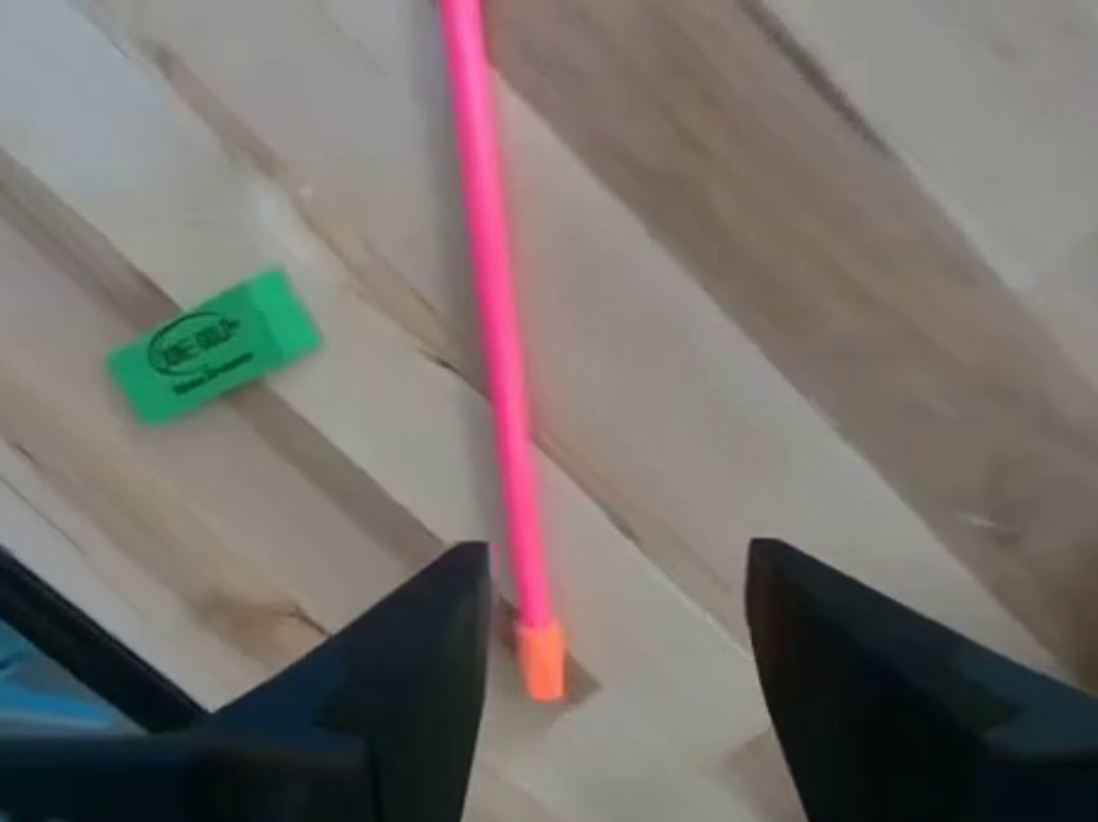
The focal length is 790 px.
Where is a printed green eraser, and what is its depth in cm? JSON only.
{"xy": [212, 345], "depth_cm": 18.0}
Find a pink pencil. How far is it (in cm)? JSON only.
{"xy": [485, 292], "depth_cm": 17.0}
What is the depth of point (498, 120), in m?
0.160
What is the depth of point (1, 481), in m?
0.209
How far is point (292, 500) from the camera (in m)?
0.199
